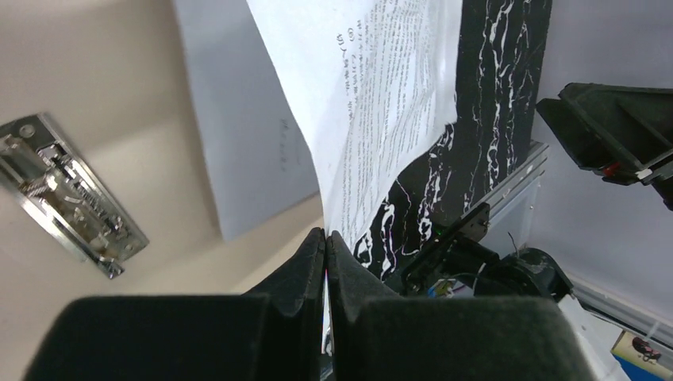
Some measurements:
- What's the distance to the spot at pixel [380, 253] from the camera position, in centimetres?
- It's about 40.9 cm away.
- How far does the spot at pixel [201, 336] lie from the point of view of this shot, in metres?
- Depth: 0.031 m.
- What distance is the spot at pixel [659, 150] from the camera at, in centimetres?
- Estimated at 24.9 cm.
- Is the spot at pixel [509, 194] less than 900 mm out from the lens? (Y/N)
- Y
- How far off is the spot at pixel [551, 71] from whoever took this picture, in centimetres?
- About 52.8 cm from the camera.
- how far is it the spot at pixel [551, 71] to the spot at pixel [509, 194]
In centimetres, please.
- They're about 20.4 cm apart.
